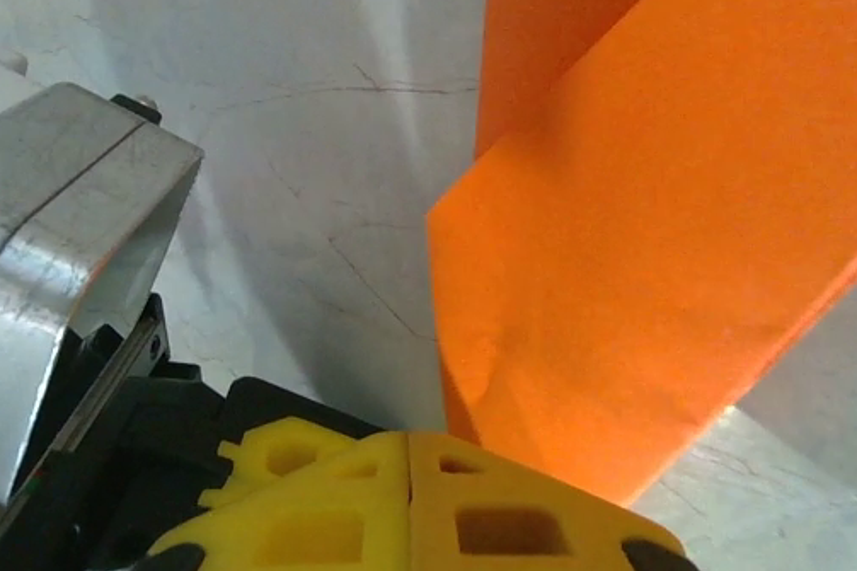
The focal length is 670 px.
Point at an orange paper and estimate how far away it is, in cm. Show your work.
Location: (716, 173)
Endpoints: (611, 29), (856, 276)
Apparent size = sqrt((856 - 611)^2 + (276 - 29)^2) = 348 px
Physical size: about 4.0 cm
Depth = focal length * physical size / apparent size = 670 * 4.0 / 348 = 7.7 cm
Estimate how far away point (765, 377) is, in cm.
9.0
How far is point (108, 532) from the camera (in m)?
0.11
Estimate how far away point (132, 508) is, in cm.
11.6
